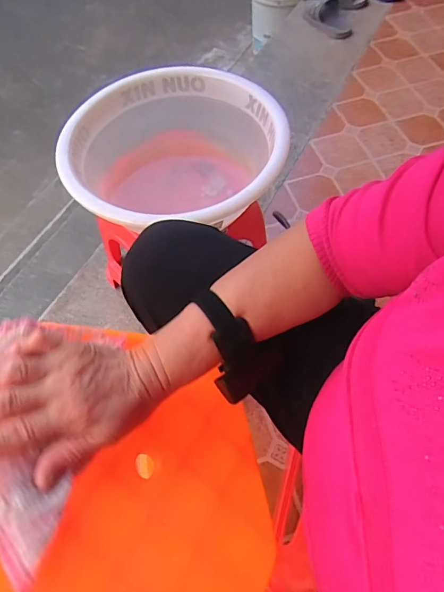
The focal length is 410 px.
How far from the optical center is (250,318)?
0.381 meters

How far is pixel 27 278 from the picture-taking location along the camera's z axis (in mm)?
1288

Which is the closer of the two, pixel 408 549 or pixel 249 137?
pixel 408 549

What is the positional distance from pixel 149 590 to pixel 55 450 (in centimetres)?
14.1

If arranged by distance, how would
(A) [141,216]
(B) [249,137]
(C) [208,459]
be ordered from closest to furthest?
(C) [208,459], (A) [141,216], (B) [249,137]

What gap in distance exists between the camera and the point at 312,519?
351 mm

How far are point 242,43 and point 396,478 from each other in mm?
2594

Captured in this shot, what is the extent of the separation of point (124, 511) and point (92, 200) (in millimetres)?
446

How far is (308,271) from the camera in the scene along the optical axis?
1.210ft

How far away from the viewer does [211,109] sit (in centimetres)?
81.6

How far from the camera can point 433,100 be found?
138.2cm

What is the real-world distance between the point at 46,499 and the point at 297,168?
1.156 meters

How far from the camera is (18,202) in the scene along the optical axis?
1.720m

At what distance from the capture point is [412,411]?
0.234m

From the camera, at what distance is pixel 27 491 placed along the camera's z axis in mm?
301

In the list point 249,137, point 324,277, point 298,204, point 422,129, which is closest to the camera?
point 324,277

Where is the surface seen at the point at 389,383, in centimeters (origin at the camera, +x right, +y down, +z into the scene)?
(10.3, 5.4, 25.1)

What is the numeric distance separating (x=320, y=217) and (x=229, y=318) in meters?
0.125

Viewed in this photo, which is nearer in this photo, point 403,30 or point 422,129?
point 422,129

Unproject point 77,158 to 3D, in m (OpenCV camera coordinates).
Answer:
(-0.251, -0.238, 0.705)

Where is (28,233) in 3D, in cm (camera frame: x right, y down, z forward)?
(-77.6, -25.0, 163.2)

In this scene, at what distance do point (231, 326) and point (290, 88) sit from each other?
4.290 feet

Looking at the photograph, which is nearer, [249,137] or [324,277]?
[324,277]
